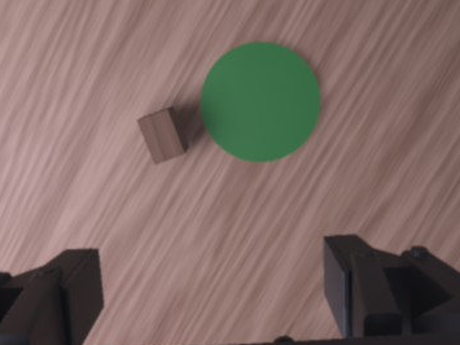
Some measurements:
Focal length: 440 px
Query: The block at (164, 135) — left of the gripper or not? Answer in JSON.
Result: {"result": true}
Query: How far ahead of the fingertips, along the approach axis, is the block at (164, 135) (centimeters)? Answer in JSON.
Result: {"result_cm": 20.0}
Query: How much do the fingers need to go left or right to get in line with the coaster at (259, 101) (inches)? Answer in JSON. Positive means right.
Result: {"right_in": 1.1}
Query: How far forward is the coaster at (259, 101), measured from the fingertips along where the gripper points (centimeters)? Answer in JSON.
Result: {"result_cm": 23.0}
